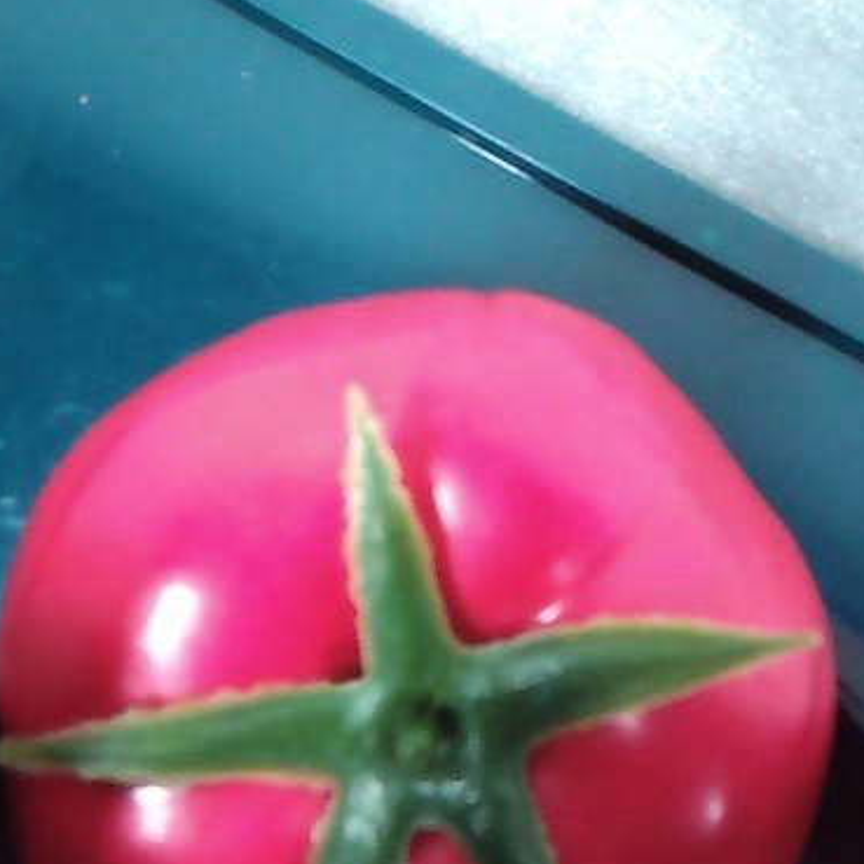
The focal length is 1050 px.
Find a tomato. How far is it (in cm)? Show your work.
Location: (535, 506)
Endpoints: (3, 604), (820, 604)
Size in the image = 820 - 3 = 817 px
Actual size ≈ 7.2 cm
Depth = focal length × actual size / size in the image = 1050 × 7.2 / 817 = 9.3 cm
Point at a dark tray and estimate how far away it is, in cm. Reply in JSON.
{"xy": [71, 134], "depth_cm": 16.0}
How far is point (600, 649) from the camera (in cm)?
8.2
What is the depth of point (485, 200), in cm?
15.5
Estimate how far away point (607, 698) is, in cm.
8.2
